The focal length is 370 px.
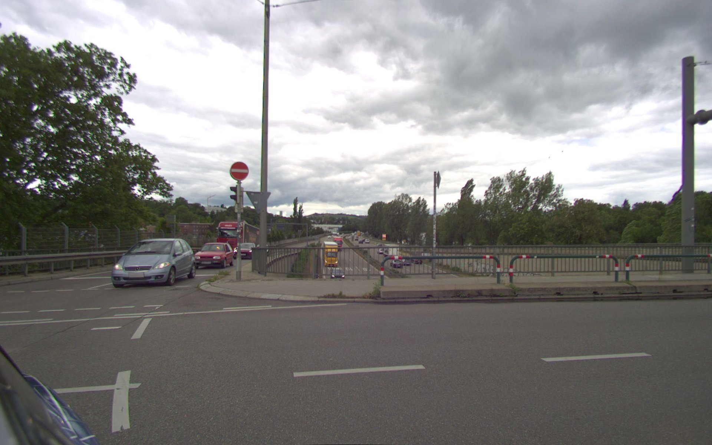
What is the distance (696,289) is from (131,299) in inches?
569

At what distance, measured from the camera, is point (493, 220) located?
3065 inches

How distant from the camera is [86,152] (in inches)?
903

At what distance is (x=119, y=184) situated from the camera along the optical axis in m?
24.7

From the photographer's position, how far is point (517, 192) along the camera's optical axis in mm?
74474

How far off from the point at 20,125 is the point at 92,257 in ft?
23.0

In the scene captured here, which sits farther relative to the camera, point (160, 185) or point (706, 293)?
point (160, 185)

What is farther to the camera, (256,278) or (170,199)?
(170,199)

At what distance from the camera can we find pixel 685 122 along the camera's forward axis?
1365 centimetres

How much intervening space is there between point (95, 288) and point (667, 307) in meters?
15.8

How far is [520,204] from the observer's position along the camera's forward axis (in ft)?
250

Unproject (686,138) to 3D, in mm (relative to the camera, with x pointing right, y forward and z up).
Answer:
(12382, 13635, 2959)

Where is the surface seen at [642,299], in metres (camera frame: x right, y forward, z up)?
(7.32, 9.28, -1.92)

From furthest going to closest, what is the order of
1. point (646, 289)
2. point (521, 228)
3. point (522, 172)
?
point (522, 172), point (521, 228), point (646, 289)

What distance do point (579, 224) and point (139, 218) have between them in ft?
180

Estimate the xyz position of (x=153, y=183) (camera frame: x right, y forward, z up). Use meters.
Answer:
(-15.78, 29.68, 2.91)

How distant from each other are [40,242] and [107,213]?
14.2 feet

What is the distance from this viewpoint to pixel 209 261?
66.4 ft

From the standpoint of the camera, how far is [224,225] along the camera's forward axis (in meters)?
42.1

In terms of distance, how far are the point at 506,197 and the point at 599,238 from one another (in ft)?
75.9

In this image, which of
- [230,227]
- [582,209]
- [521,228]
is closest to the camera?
[230,227]

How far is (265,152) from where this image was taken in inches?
630

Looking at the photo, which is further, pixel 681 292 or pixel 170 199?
pixel 170 199
